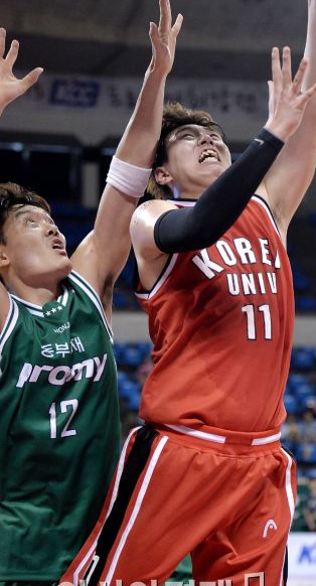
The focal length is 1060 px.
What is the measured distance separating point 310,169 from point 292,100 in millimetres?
527

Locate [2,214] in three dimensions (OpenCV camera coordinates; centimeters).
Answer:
(-51, -26, 347)

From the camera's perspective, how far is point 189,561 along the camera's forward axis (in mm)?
4718

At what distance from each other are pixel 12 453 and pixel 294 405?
14078mm

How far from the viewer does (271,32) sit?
20733mm

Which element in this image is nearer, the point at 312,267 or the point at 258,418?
the point at 258,418

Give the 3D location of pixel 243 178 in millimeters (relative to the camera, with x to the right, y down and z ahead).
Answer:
(227, -305, 2840)

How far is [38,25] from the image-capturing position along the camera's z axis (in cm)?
1930

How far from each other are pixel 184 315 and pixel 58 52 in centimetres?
1829

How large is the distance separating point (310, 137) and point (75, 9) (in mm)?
16658

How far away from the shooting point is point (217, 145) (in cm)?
342

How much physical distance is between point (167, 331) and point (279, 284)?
1.23 feet

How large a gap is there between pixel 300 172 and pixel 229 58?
18304 mm

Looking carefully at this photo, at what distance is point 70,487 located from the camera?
122 inches

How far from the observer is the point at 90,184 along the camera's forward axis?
2326cm

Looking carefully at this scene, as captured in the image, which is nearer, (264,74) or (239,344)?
(239,344)

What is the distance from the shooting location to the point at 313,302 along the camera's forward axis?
20699 mm

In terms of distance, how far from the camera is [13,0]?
18.9m

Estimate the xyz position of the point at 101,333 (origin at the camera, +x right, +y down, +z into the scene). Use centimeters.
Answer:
(-18, 13, 329)

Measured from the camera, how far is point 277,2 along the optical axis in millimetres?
19934
